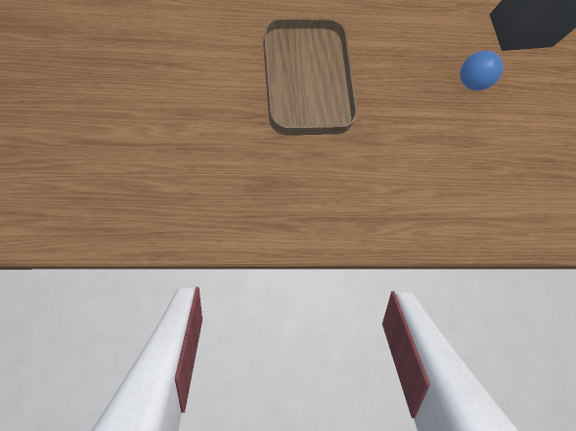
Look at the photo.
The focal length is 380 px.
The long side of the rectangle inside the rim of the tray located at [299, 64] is 0.13 m.
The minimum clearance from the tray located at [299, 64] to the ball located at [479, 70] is 0.12 m.
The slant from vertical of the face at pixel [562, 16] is 0°.
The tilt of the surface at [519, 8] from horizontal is 90°.
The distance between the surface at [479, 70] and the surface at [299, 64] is 0.18 m.
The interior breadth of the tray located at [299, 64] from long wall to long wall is 0.08 m.
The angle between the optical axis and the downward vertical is 17°.
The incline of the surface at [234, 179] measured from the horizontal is 0°.
